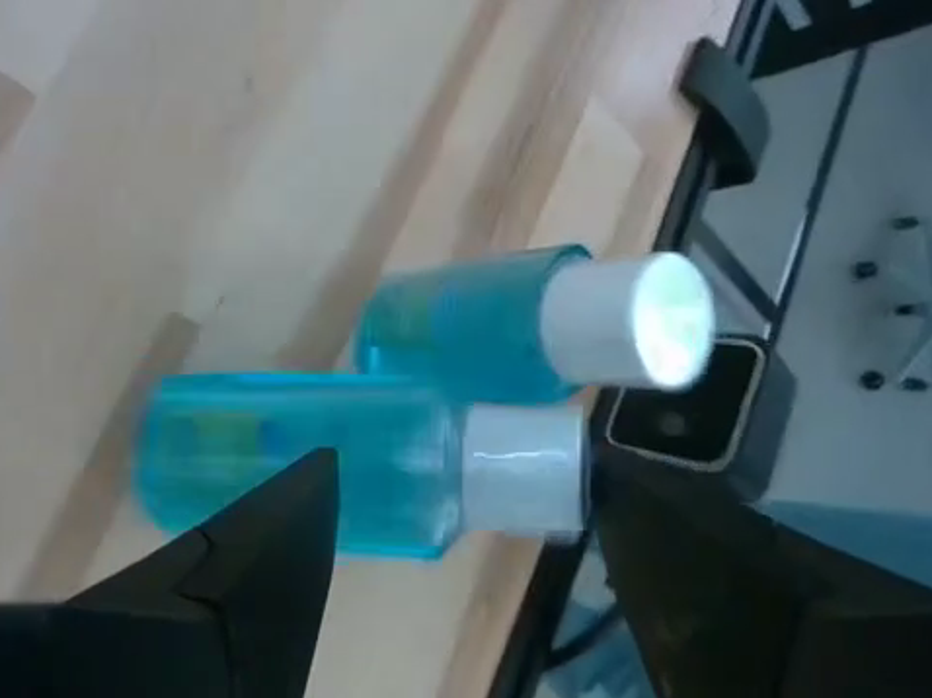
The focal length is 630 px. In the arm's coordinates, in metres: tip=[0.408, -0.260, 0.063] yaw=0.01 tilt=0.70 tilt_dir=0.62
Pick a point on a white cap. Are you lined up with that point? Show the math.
White cap: pixel (626, 309)
Spot straight below the gripper: (461, 465)
Error right in the image ~ 0.019 m
Error up in the image ~ 0.027 m
Image right, in the arm's axes = (cos(yaw), sin(yaw)) = (cos(0.01), sin(0.01)) = (1.000, 0.010)
Image up, in the arm's axes = (-sin(yaw), cos(yaw)) = (-0.010, 1.000)
Move = error right * image right + error up * image up = 0.019 * (1.000, 0.010) + 0.027 * (-0.010, 1.000) = (0.019, 0.027) m
Goal = tip + move = (0.408, -0.260) + (0.019, 0.027) = (0.427, -0.233) m
Length of the move = sqrt(0.019**2 + 0.027**2) = 0.033 m
Lined up (within 0.02 m)? 0.033 >= 0.02, so no
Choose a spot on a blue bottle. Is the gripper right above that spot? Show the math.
Blue bottle: pixel (231, 426)
Spot straight below the gripper: (461, 465)
Error right in the image ~ -0.028 m
Error up in the image ~ 0.005 m
Image right, in the arm's axes = (cos(yaw), sin(yaw)) = (cos(0.01), sin(0.01)) = (1.000, 0.010)
Image up, in the arm's axes = (-sin(yaw), cos(yaw)) = (-0.010, 1.000)
Move = error right * image right + error up * image up = -0.028 * (1.000, 0.010) + 0.005 * (-0.010, 1.000) = (-0.028, 0.005) m
Goal = tip + move = (0.408, -0.260) + (-0.028, 0.005) = (0.380, -0.255) m
Length of the move = sqrt((-0.028)**2 + 0.005**2) = 0.028 m
Lined up (within 0.02 m)? 0.028 >= 0.02, so no
